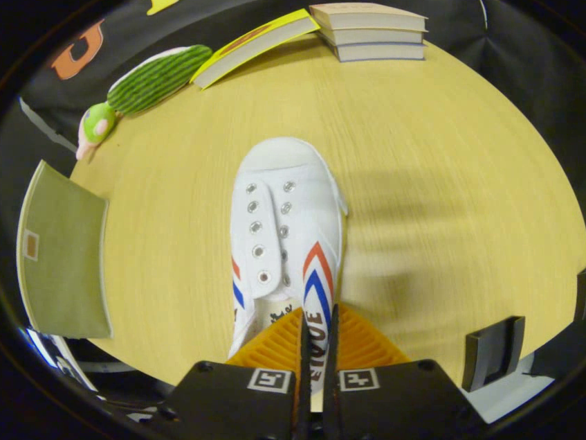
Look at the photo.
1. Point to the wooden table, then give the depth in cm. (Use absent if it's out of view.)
[436, 175], 17.5 cm
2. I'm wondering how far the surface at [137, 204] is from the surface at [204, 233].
Around 16.1 cm, point to point.
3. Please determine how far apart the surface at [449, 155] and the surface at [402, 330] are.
Around 19.8 cm.
